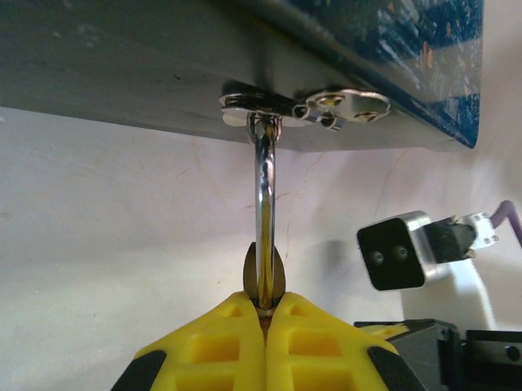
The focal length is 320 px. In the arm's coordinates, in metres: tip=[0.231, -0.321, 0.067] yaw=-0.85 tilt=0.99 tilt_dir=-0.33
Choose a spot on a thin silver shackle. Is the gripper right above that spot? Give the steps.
Thin silver shackle: at (263, 187)
Going straight down, the gripper lands at: (169, 282)
Gap right in the picture ≈ -0.014 m (as if seen from straight overhead; perspective puts the point's pixel right of the landing spot)
Gap up in the picture ≈ 0.037 m
Picture right, in the arm's axes = (cos(yaw), sin(yaw)) = (cos(-0.85), sin(-0.85)) = (0.660, -0.751)
Picture up, in the arm's axes = (-sin(yaw), cos(yaw)) = (0.751, 0.660)
Move = gap right × picture right + gap up × picture up = -0.014 × (0.660, -0.751) + 0.037 × (0.751, 0.660) = (0.019, 0.035) m
New position = tip + move = (0.231, -0.321) + (0.019, 0.035) = (0.250, -0.286) m
Length of the move = √(0.019² + 0.035²) = 0.040 m
Lined up (within 0.02 m)? 0.040 ≥ 0.02, so no
